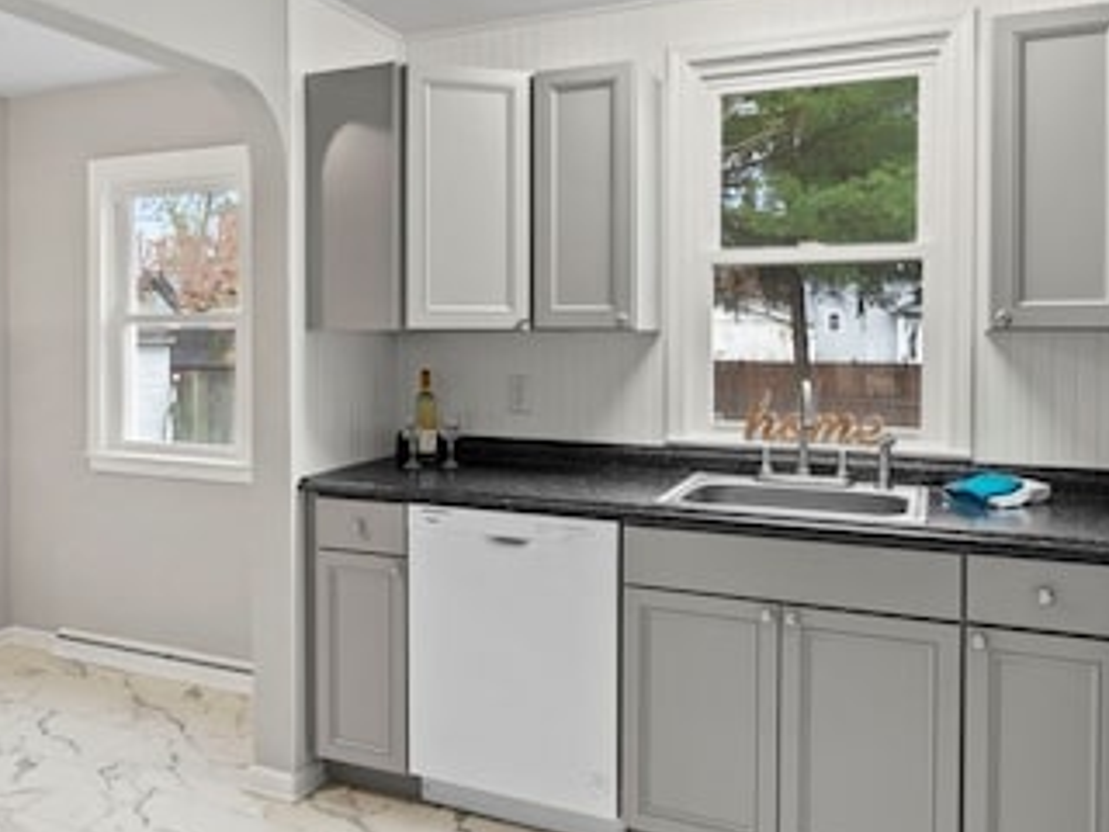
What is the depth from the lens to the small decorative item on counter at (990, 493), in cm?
266.2
